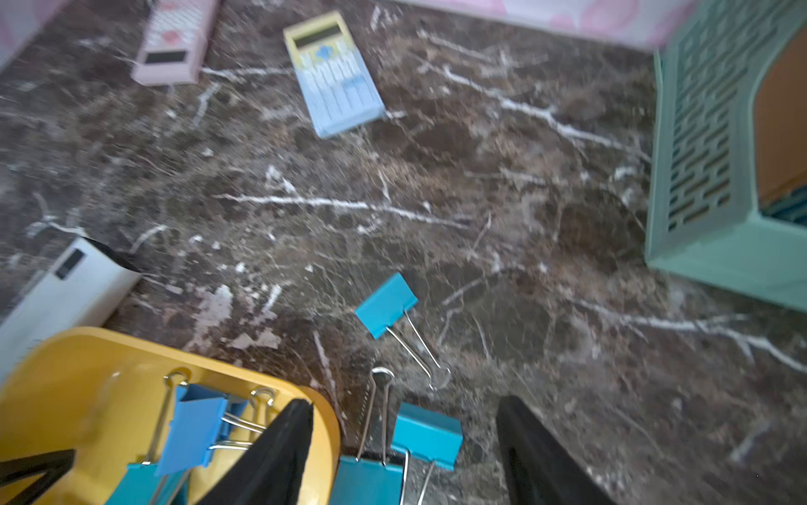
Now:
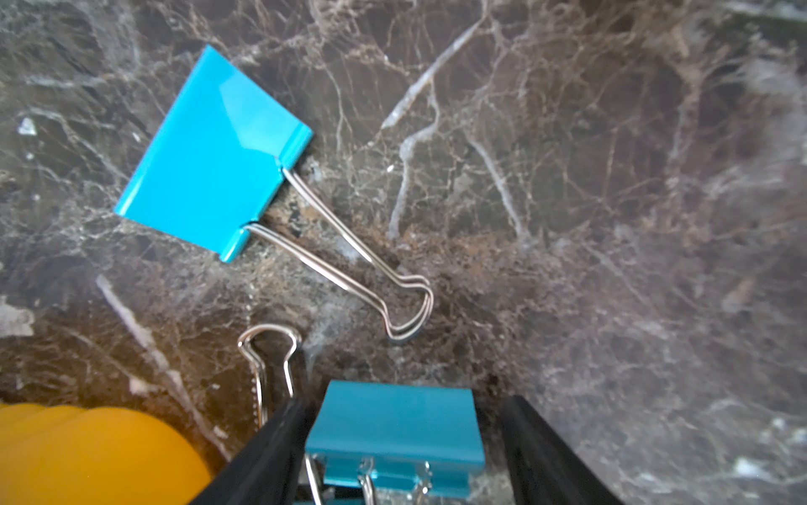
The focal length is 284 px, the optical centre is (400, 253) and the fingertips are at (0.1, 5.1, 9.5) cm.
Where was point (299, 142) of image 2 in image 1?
[412, 303]
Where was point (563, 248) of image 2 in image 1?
[503, 367]
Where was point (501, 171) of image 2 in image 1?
[483, 331]
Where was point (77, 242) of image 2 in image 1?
[312, 314]
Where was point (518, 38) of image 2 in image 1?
[494, 287]
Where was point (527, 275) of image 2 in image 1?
[489, 375]
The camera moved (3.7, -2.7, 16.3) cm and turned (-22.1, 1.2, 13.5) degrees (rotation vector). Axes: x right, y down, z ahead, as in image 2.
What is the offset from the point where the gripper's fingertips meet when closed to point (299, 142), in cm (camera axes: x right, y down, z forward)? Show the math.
Same point in image 1: (412, 303)
Lens distortion: small
Without the rotation = (412, 303) rotated by (22.1, -1.2, -13.5) degrees = (404, 190)
Shift in x = 404 − 299 = 105 px
Pixels from centre = 404 − 400 = 4 px
Depth = (focal length × move right − pixels from centre × move ahead) ÷ shift = (284 × 3.7 − 4 × 16.3) ÷ 105 = (1050.8 − 65.2) ÷ 105 = 985.6 ÷ 105 = 9.4 cm
Right of the camera ≈ -3.3 cm
Down from the camera ≈ -3.4 cm
Offset = (right, down, depth) − fingertips = (-3.3, -3.4, 9.4) − (0.1, 5.1, 9.5) = (-3.4, -8.5, -0.1) cm
Between the fingers? no
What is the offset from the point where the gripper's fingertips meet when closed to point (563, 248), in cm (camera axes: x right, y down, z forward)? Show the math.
Same point in image 1: (503, 367)
Lens distortion: small
Without the rotation = (503, 367) rotated by (22.1, -1.2, -13.5) degrees = (500, 228)
Shift in x = 500 − 563 = -63 px
Pixels from centre = 500 − 400 = 100 px
Depth = (focal length × move right − pixels from centre × move ahead) ÷ shift = (284 × 3.7 − 100 × 16.3) ÷ (-63) = (1050.8 − 1630) ÷ (-63) = -579.2 ÷ (-63) = 9.2 cm
Right of the camera = (x − centre x) × depth ÷ focal length = (563 − 400) × 9.2 ÷ 284 = 5.3 cm
Down from the camera = (y − centre y) × depth ÷ focal length = (248 − 253) × 9.2 ÷ 284 = -0.2 cm
Offset = (right, down, depth) − fingertips = (5.3, -0.2, 9.2) − (0.1, 5.1, 9.5) = (5.2, -5.3, -0.3) cm
Between the fingers? no
